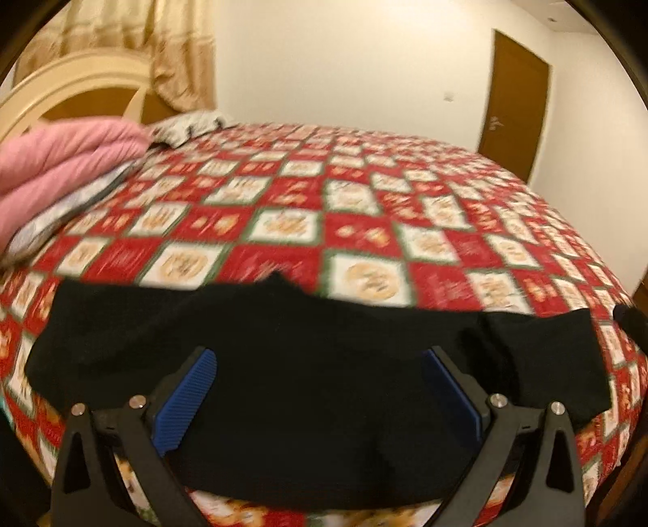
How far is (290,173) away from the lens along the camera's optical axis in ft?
1.558

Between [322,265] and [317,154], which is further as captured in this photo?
[317,154]

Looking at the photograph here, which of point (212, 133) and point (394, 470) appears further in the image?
point (212, 133)

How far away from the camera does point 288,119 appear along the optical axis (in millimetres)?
1853

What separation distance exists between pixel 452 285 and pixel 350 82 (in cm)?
218.0

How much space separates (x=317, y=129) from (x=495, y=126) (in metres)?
2.130

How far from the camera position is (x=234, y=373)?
0.153 metres

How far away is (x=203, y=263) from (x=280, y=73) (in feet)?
7.150

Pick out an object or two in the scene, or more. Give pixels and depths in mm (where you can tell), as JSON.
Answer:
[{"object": "black pants", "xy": [308, 365], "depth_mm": 162}, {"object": "cream headboard", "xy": [60, 93]}, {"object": "brown door", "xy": [514, 105]}]

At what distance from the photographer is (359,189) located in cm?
43.5

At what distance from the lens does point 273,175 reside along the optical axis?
461mm

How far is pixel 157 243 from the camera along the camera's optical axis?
26.4 centimetres

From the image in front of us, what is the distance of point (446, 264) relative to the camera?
0.926ft

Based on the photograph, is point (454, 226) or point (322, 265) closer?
point (322, 265)

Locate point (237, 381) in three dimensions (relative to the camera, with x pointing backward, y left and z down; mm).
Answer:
(-150, 53, 70)

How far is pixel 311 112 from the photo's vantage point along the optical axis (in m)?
1.819

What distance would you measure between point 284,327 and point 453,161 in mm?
1017

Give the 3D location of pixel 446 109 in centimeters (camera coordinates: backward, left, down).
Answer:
(-172.7, -123.8, -159.1)
